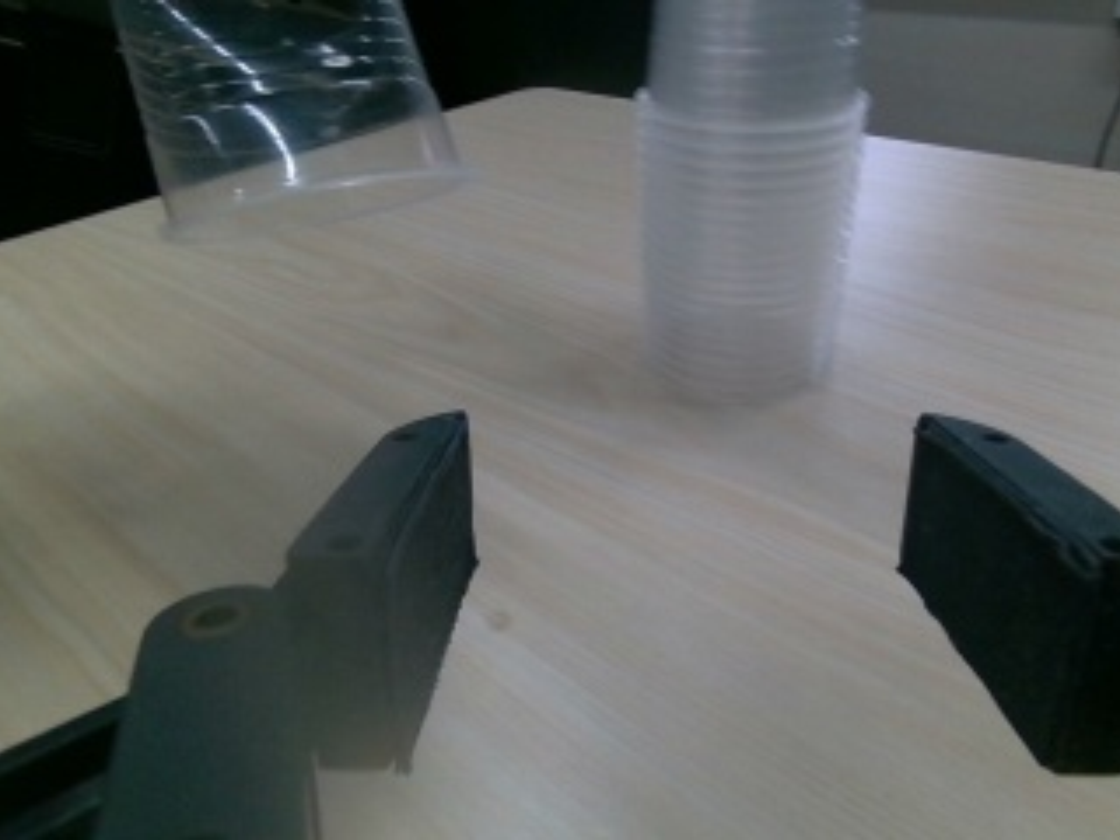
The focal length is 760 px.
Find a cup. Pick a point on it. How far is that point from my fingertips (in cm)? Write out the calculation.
Where the fingertips would meet: at (682, 463), depth ≈ 11.2 cm
Cup: at (295, 131), depth ≈ 14.3 cm
Ahead = object depth - fingertip depth = 14.3 - 11.2 = 3.1 cm
Right of the fingertips ≈ -7.0 cm
Down from the fingertips ≈ -6.1 cm
Straight-line distance = √(ahead² + right² + down²) = √(3.1² + (-7.0)² + (-6.1)²) = 9.8 cm
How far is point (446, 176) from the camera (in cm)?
15.8
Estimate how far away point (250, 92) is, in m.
0.141
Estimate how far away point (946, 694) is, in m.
0.167
